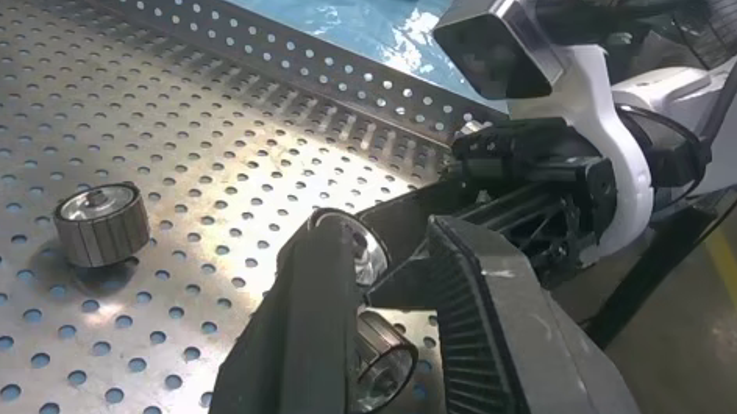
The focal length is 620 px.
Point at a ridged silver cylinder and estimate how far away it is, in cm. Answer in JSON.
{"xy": [100, 221], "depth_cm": 22.7}
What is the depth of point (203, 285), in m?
0.26
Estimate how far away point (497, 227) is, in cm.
19.9
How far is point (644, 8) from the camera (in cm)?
18.5
